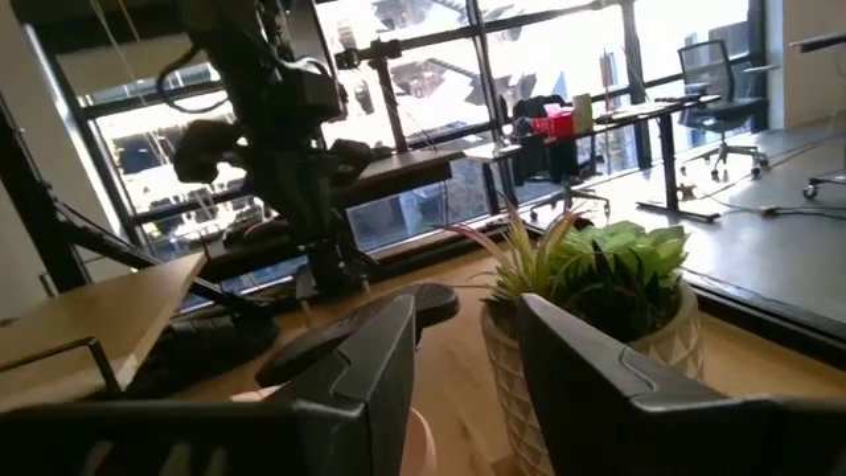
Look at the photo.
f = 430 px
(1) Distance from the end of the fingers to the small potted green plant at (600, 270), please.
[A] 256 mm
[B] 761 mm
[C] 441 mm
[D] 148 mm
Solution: D
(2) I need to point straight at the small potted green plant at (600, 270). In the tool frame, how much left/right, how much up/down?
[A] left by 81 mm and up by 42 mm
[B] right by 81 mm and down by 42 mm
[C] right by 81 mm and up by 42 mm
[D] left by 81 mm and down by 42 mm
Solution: B
